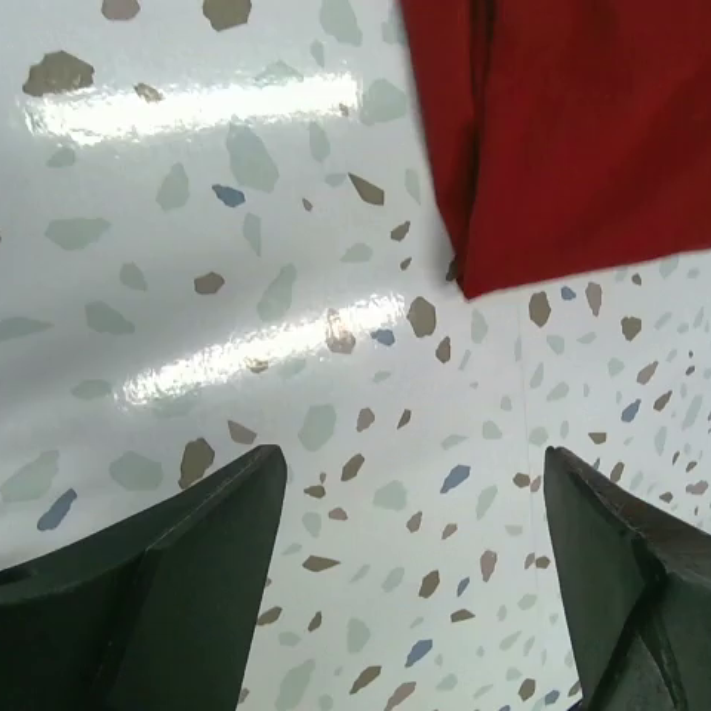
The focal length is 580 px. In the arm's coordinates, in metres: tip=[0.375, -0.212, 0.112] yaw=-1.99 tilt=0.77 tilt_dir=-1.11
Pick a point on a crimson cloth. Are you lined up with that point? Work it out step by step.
Crimson cloth: at (603, 134)
Where the gripper would land if lowered vertically: (286, 363)
Offset right in the picture ≈ 0.153 m
Offset up in the picture ≈ 0.094 m
Picture right, in the arm's axes = (cos(yaw), sin(yaw)) = (cos(-1.99), sin(-1.99)) = (-0.407, -0.913)
Picture up, in the arm's axes = (-sin(yaw), cos(yaw)) = (0.913, -0.407)
Move = offset right × picture right + offset up × picture up = 0.153 × (-0.407, -0.913) + 0.094 × (0.913, -0.407) = (0.024, -0.178) m
Goal = tip + move = (0.375, -0.212) + (0.024, -0.178) = (0.399, -0.390) m
Length of the move = √(0.024² + (-0.178)²) = 0.180 m
Lined up (within 0.02 m)? 0.180 ≥ 0.02, so no
